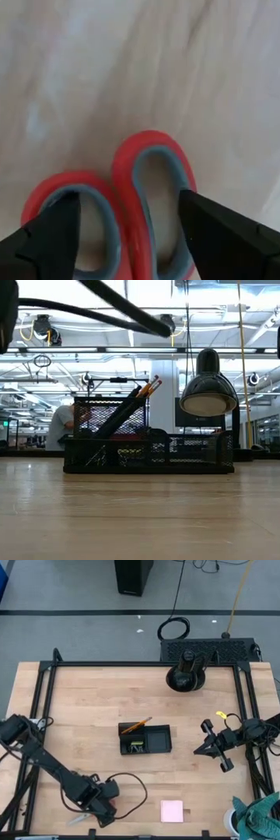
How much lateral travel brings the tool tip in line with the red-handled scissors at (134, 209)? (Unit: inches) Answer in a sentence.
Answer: I'd say 0.1 in right.
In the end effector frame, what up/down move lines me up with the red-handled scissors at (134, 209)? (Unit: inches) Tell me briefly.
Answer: Looks like 0.1 in down.
